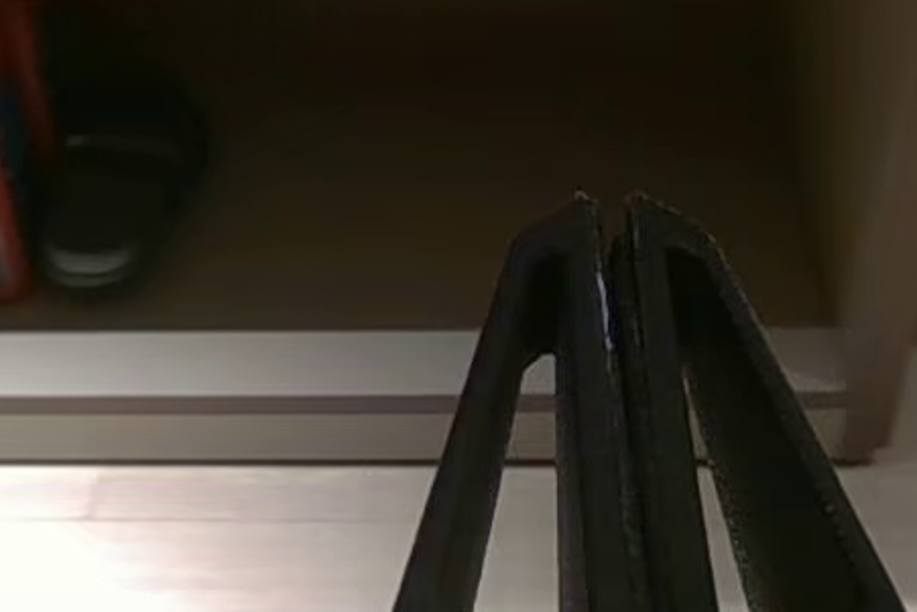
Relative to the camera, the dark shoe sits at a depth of forty-four inches.
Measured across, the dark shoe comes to four inches.
